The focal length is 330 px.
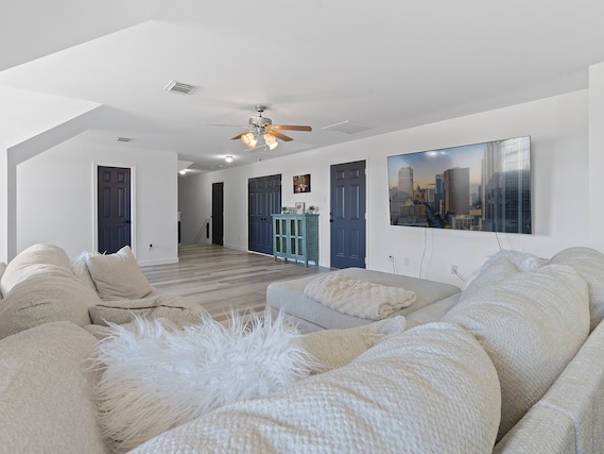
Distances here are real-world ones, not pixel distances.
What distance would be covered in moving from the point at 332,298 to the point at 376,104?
2.47 meters

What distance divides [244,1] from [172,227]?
573 cm

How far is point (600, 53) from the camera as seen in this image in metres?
2.56

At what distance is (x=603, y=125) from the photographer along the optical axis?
8.71 ft

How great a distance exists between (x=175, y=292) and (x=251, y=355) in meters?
4.10

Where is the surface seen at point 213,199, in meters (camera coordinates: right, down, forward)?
(-2.68, -0.84, 10.14)

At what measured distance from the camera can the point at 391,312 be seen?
2181 millimetres

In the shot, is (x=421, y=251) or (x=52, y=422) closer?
(x=52, y=422)

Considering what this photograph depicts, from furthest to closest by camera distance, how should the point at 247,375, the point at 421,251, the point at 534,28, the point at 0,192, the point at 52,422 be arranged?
1. the point at 421,251
2. the point at 0,192
3. the point at 534,28
4. the point at 247,375
5. the point at 52,422

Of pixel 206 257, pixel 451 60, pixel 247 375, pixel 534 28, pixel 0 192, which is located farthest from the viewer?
pixel 206 257

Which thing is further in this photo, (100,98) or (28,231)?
(28,231)

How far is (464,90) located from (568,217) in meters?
1.75

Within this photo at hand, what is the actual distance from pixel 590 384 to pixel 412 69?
2.81m

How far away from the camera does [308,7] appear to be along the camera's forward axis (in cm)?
199

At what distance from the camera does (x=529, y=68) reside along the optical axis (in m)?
2.85

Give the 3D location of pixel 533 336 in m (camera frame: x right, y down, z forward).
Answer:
(0.50, 0.24, 0.71)

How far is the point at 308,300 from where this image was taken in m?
2.55

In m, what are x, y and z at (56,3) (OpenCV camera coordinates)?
(-1.12, -1.02, 1.53)

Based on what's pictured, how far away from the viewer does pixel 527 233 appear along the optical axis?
11.5ft

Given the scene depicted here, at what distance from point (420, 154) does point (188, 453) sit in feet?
14.9

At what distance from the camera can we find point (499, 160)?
12.0 feet

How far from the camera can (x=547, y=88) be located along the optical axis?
3.31 m

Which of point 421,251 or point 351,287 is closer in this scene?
point 351,287
